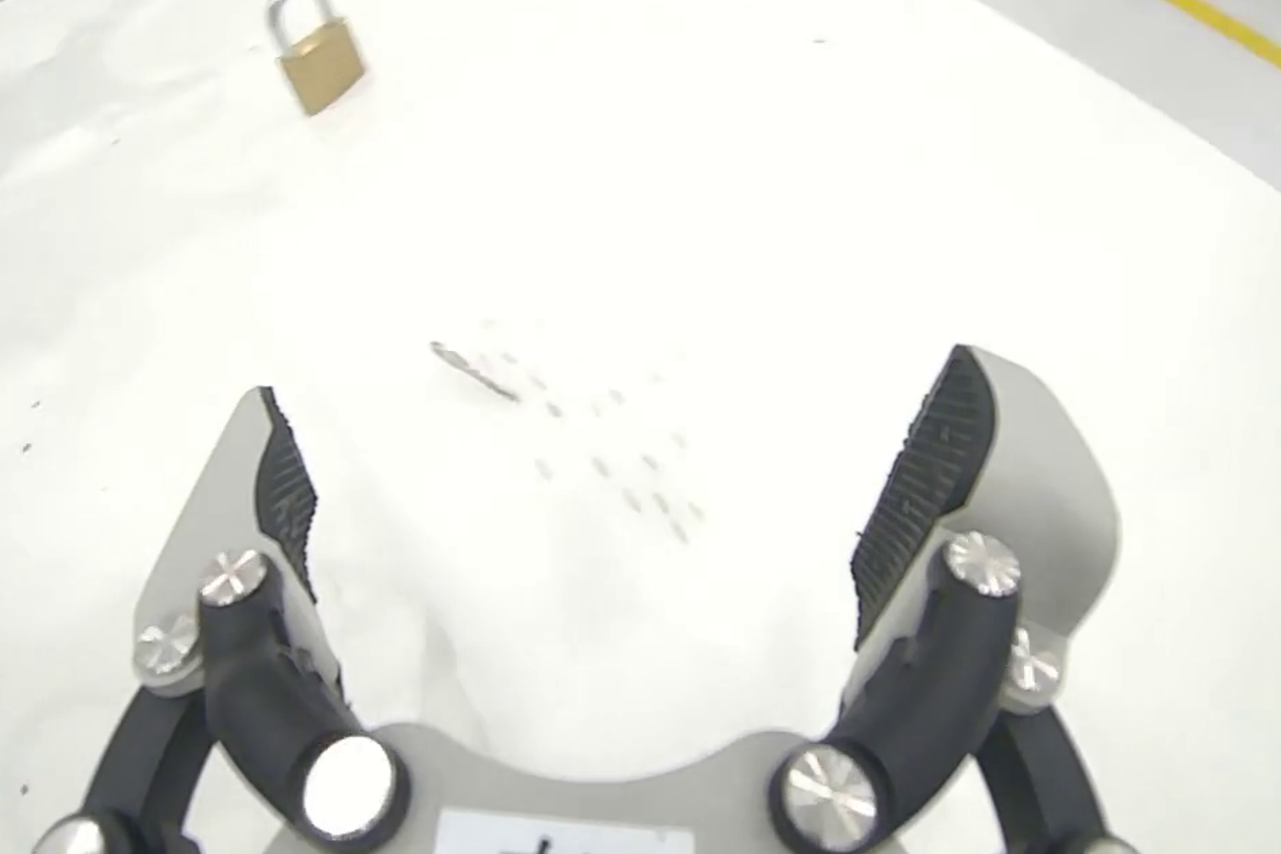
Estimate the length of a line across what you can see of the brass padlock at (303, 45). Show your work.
Actual size ≈ 4.1 cm
Edge pixels: (279, 58), (346, 24)
Size in pixels = √((346 - 279)² + (58 - 24)²) = 75 px
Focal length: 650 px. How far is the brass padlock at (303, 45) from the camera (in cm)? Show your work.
Distance = focal length · actual size / size in pixels = 650 · 4.1 / 75 = 35.5 cm
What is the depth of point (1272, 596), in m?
0.196
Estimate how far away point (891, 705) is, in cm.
6.7
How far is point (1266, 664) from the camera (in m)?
0.186
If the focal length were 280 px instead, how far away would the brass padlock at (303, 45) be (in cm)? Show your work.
Distance = focal length · actual size / size in pixels = 280 · 4.1 / 75 = 15.3 cm
